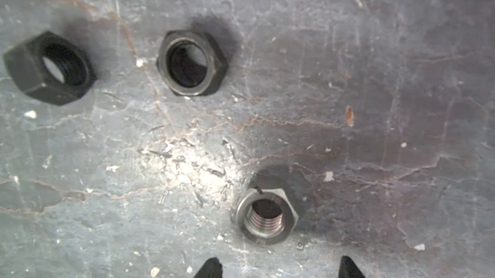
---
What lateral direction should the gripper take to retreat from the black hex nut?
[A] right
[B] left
A

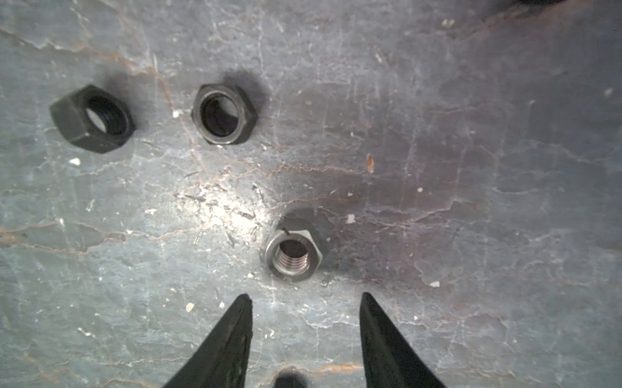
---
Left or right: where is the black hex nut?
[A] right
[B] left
B

